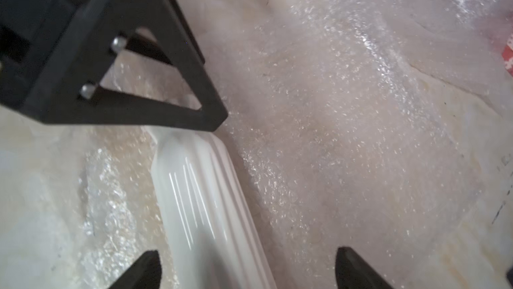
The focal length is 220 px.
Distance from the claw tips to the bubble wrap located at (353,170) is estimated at 18.9 centimeters.
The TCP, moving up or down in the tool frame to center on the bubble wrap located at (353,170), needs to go 4.7 centimeters down.
